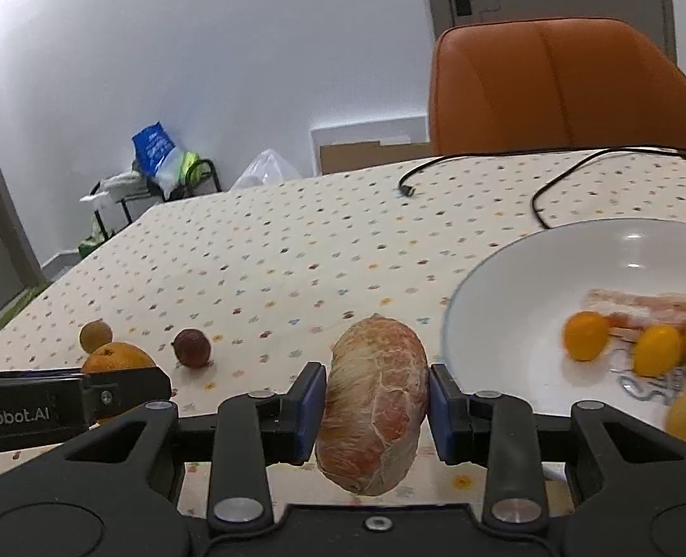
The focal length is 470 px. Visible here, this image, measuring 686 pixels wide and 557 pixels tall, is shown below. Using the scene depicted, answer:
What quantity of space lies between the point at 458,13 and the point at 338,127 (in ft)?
2.05

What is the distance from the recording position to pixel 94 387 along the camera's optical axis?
14.3 cm

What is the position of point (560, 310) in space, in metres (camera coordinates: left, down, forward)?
(-0.124, 0.019, 0.252)

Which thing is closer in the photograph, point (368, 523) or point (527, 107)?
point (368, 523)

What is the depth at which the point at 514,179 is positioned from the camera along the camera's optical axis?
1.498 feet

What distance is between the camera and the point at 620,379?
0.663ft

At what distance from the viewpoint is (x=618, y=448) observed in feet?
0.24

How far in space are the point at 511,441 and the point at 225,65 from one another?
194.8cm

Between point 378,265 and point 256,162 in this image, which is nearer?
point 378,265

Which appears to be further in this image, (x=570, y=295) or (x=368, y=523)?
(x=570, y=295)

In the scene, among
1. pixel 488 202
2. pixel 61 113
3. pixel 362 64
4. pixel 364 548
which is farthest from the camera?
pixel 61 113

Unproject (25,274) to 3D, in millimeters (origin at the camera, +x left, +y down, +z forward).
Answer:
(1942, -4, 2430)

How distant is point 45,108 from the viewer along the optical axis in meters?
2.05

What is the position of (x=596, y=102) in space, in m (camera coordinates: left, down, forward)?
(-0.383, -0.268, 0.614)

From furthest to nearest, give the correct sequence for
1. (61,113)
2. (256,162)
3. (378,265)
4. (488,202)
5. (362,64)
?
1. (61,113)
2. (256,162)
3. (362,64)
4. (488,202)
5. (378,265)

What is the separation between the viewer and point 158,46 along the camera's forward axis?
175.2 cm

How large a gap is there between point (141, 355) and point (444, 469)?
144 millimetres

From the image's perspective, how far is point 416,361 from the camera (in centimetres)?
13.1

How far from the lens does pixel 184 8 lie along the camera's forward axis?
163.7 cm

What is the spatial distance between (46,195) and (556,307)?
2850 millimetres

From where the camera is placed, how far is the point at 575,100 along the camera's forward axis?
24.53 inches

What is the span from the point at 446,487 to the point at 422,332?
11.0 cm

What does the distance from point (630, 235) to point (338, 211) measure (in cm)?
28.6
